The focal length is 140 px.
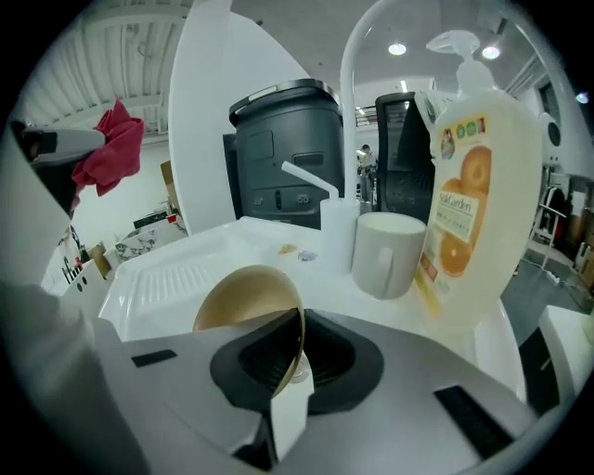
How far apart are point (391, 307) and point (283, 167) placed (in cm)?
21.7

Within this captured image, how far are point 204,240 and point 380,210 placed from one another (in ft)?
2.46

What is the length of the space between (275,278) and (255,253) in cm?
21.9

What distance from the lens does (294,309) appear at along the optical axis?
10.7 centimetres

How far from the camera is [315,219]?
59.8cm

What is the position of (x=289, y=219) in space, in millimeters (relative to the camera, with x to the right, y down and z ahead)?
(-51, -96, 638)

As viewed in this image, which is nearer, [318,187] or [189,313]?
[189,313]

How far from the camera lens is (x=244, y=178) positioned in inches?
25.74

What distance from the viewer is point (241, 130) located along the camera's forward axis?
55.3 cm

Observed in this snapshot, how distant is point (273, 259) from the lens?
28.7cm

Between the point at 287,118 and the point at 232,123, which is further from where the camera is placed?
the point at 232,123

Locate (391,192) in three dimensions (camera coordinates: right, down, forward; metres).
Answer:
(0.441, -0.233, 0.595)

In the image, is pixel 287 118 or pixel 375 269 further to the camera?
pixel 287 118

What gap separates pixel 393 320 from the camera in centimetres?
13.2

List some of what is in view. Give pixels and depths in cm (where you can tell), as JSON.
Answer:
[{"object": "white mug", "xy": [388, 252], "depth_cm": 12.9}, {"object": "cloth", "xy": [110, 148]}, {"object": "orange-labelled soap bottle", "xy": [473, 195]}, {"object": "small tan bowl", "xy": [242, 304], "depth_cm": 14.3}]

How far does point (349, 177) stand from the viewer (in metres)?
0.16

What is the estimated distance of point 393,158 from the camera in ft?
1.68

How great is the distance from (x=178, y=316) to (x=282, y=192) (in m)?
0.56
